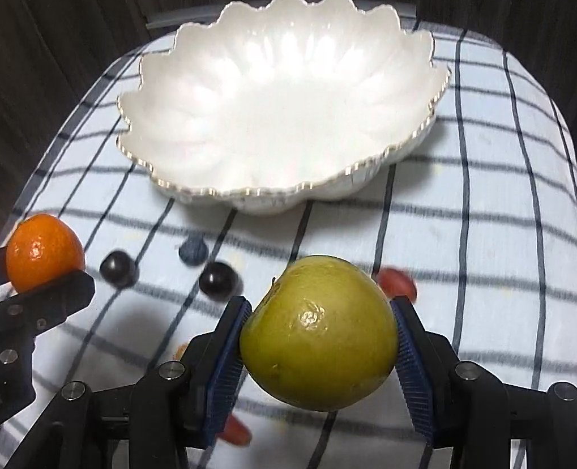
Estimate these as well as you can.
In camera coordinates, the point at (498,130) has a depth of eleven inches.
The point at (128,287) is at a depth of ten inches.
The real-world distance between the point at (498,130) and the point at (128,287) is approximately fourteen inches.
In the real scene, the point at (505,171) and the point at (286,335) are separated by ten inches, point to point.
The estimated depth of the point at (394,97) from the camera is twelve inches.
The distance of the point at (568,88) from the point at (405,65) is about twenty-three inches.
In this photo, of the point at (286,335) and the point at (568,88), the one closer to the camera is the point at (286,335).
